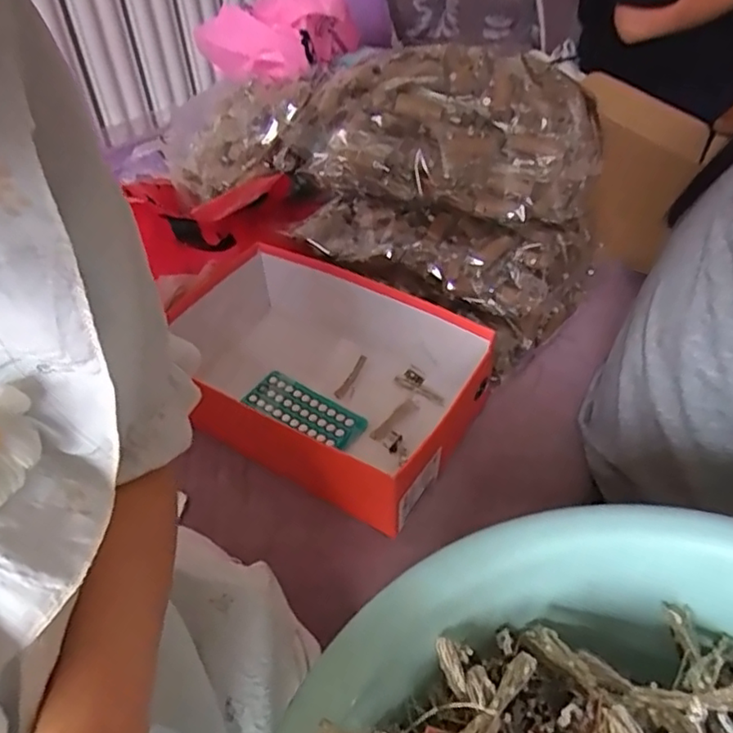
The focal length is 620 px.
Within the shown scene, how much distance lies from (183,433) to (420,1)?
103.0 centimetres

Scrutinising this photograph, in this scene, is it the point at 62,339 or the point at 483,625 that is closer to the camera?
the point at 62,339

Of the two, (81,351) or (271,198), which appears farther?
(271,198)

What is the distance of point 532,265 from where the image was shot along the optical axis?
656 millimetres

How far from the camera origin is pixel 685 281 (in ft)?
1.600

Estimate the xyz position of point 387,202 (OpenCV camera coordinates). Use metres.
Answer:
(0.024, -0.187, 0.708)

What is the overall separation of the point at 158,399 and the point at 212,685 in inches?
6.78

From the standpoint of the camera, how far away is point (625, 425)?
0.561 m

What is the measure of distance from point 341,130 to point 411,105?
0.079m

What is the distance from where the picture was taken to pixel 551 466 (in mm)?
642

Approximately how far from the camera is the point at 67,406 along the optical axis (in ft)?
0.721

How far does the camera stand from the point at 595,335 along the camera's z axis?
749 mm

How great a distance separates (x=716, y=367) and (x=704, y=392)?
2.2cm

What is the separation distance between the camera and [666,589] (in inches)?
13.22

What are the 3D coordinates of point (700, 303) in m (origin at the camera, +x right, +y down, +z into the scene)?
(0.252, -0.048, 0.468)

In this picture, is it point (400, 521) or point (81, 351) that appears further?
point (400, 521)

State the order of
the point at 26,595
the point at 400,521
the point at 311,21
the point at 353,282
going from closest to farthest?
the point at 26,595 → the point at 400,521 → the point at 353,282 → the point at 311,21

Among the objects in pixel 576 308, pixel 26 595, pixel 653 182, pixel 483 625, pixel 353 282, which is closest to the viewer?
pixel 26 595

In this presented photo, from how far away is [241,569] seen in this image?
413 millimetres

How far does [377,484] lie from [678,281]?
0.950 ft

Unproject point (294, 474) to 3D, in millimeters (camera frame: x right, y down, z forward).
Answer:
(-66, 99, 570)

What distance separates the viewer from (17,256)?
193 mm

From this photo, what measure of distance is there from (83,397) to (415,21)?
1.110m
